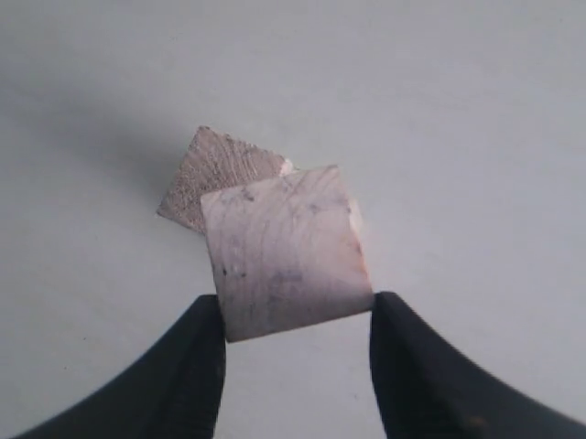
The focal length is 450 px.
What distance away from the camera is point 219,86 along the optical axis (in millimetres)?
448

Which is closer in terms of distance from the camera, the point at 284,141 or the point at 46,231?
the point at 284,141

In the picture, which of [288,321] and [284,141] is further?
[284,141]

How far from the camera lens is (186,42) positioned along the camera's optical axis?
47.0 centimetres

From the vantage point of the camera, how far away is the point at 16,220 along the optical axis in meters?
0.460

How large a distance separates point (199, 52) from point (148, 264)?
0.219 m

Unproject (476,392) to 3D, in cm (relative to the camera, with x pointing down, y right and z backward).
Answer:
(2.9, 2.8, -7.0)

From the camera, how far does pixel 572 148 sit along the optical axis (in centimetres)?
36.3

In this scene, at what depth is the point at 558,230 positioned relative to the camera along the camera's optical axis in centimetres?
35.0

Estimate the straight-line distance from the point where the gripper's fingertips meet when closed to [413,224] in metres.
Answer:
0.274

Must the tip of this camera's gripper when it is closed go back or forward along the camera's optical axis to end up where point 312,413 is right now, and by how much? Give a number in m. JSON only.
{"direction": "back", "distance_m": 0.043}

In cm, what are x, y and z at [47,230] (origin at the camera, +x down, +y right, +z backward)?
(2.9, -24.2, -45.0)

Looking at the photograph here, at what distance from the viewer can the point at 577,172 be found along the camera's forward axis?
1.174ft

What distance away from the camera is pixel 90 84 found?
48.2cm

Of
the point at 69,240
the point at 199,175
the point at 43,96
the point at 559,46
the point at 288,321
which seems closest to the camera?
the point at 288,321

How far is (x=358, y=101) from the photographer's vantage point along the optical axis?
0.413 meters

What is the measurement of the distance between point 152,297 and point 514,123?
1.138 ft

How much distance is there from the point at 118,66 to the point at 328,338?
0.465 meters

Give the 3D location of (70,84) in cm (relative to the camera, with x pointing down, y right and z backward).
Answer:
(-12.5, -23.6, -48.7)

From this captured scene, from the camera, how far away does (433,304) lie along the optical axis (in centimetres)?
35.6

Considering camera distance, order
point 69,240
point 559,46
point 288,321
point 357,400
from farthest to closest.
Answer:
point 69,240, point 559,46, point 288,321, point 357,400

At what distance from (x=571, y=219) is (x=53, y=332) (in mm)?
455

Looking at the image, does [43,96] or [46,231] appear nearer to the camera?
[46,231]

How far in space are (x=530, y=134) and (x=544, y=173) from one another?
0.034 m

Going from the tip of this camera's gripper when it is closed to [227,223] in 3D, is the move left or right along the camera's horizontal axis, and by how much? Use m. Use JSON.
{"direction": "left", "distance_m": 0.018}

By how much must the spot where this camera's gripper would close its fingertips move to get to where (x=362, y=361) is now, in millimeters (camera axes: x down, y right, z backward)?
(86, 51, -219)

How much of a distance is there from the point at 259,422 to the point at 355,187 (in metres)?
0.337
